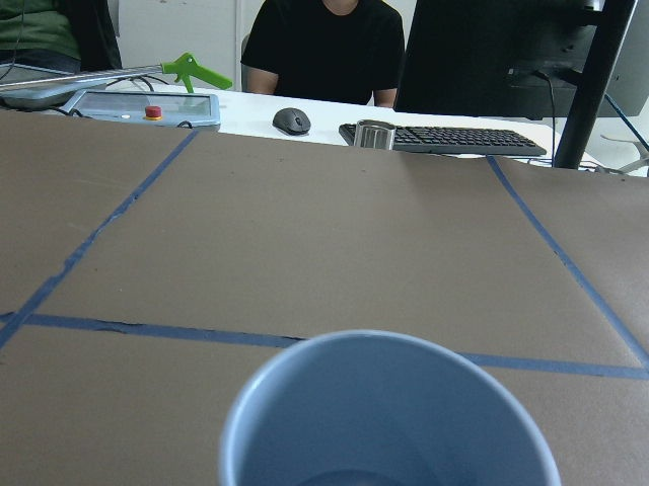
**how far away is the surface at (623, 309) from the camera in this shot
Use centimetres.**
about 35.8 cm

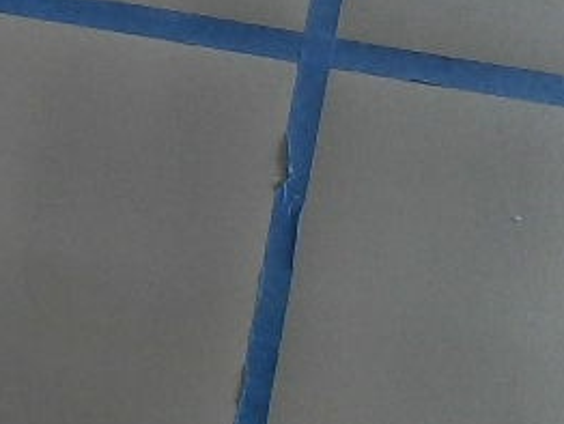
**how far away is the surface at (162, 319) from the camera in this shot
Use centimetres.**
about 31.6 cm

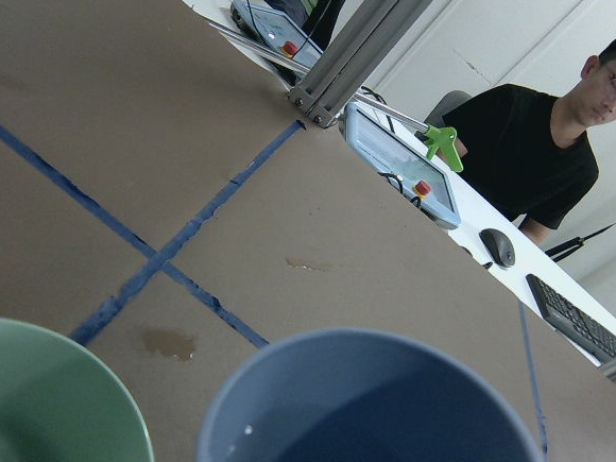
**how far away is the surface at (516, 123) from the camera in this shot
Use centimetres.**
about 144.6 cm

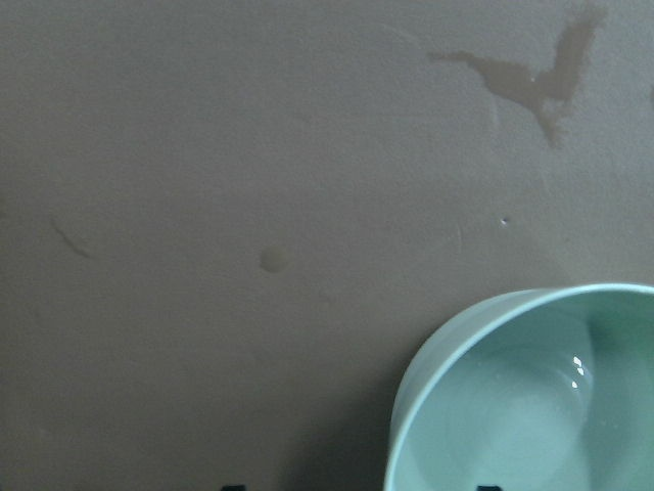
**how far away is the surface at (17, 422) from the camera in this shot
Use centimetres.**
about 16.2 cm

